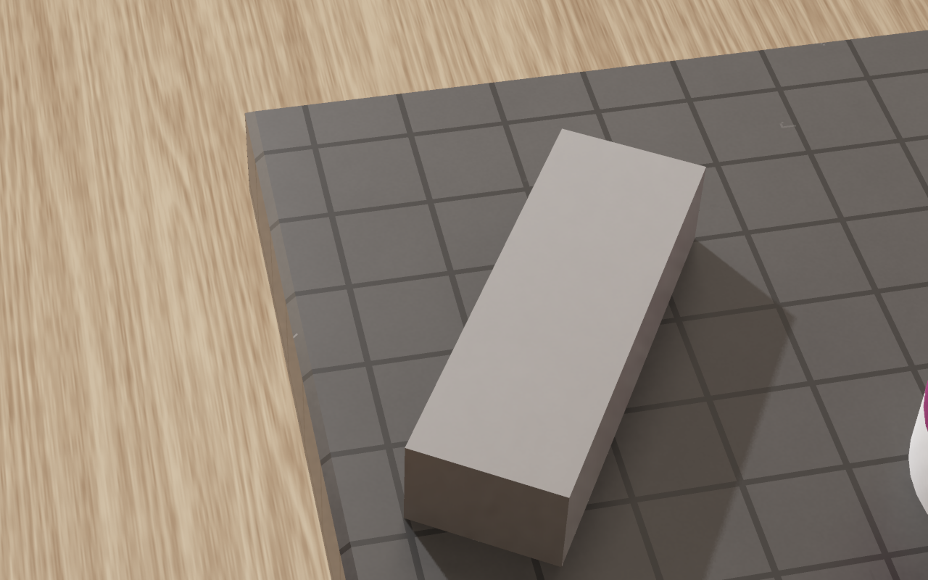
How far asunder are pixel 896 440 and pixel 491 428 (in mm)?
82

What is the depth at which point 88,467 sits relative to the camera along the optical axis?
1.510m

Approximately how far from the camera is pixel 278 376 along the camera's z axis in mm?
1576

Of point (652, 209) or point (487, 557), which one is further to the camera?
point (652, 209)

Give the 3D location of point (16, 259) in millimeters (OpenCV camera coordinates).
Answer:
(-353, -24, 1650)

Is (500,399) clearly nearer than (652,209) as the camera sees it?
Yes

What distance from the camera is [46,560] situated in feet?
4.769

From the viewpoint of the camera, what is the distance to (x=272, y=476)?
151.0 centimetres

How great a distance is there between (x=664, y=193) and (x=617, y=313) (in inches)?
1.35

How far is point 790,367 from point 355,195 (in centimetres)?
9.8

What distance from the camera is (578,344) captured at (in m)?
0.385

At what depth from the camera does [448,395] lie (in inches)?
14.78

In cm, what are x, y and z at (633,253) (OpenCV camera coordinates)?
(3.3, -0.7, 40.1)

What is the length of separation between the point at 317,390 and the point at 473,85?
0.095 meters

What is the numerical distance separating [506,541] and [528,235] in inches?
2.46

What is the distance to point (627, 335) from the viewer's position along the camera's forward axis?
1.269ft

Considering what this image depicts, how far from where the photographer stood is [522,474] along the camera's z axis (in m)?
0.364

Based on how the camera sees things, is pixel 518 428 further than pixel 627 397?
No

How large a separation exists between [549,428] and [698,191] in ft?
0.235

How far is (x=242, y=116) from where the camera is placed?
5.816 feet

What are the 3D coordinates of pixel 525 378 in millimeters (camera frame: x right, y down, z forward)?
(11, 16, 379)
